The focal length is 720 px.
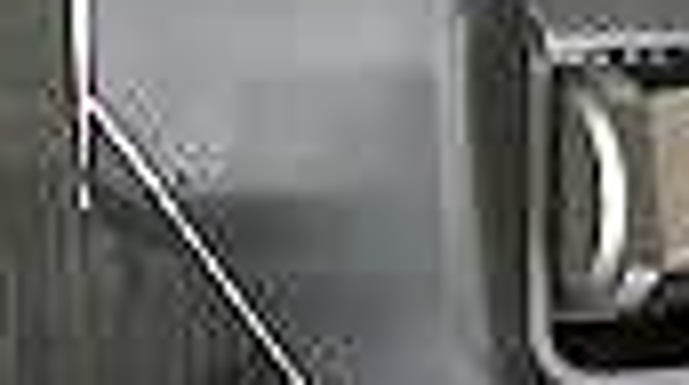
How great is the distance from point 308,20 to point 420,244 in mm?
136

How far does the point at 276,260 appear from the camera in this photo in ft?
1.253

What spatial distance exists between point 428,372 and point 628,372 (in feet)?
0.366

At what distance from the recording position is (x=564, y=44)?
1.416 feet

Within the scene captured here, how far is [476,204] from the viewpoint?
15.45 inches

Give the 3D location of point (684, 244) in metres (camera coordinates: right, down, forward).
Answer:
(0.152, 0.023, 0.314)

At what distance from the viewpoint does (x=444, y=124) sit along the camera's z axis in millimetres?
394

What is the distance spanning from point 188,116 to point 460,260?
16.6 cm

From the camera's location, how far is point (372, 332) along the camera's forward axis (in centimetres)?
39.3

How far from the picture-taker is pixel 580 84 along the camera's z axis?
357mm

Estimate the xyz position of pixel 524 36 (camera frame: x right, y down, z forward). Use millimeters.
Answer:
(95, -82, 369)

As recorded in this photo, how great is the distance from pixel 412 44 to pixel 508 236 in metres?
0.117

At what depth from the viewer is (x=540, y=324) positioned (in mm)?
381

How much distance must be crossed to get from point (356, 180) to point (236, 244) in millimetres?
71

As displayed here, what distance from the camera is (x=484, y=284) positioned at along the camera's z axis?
397 mm

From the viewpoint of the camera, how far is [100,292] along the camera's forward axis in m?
0.712

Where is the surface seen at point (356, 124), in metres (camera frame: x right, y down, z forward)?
(0.007, -0.037, 0.387)

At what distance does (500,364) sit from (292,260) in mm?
132
